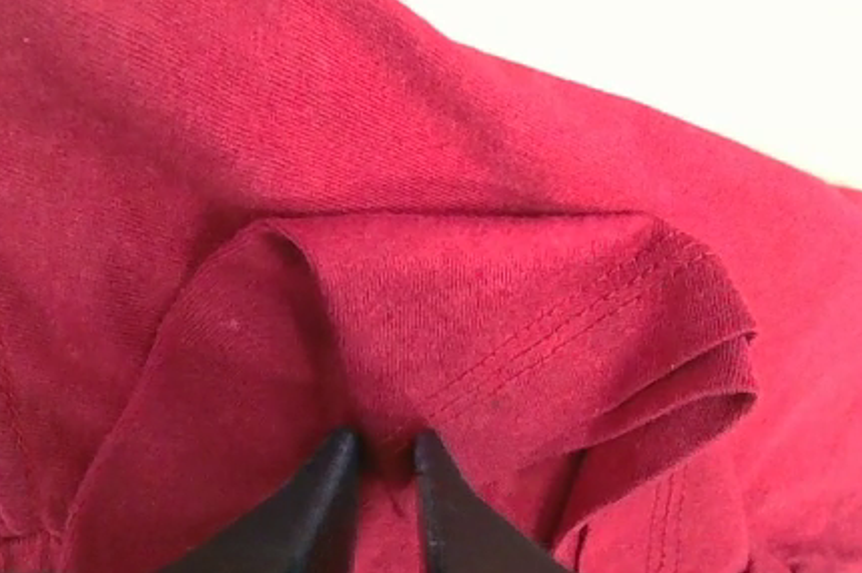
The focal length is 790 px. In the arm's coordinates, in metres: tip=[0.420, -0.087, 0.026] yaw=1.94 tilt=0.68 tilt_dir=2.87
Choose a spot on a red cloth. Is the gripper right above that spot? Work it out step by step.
Red cloth: at (145, 205)
Spot straight below the gripper: (382, 445)
Gap right in the image ≈ -0.037 m
Gap up in the image ≈ 0.049 m
Image right, in the arm's axes = (cos(yaw), sin(yaw)) = (cos(1.94), sin(1.94)) = (-0.361, 0.933)
Image up, in the arm's axes = (-sin(yaw), cos(yaw)) = (-0.933, -0.361)
Move = gap right × image right + gap up × image up = -0.037 × (-0.361, 0.933) + 0.049 × (-0.933, -0.361) = (-0.032, -0.052) m
Target = tip + move = (0.420, -0.087) + (-0.032, -0.052) = (0.388, -0.139) m
Length of the move = √((-0.032)² + (-0.052)²) = 0.061 m
Lined up (within 0.02 m)? 0.061 ≥ 0.02, so no
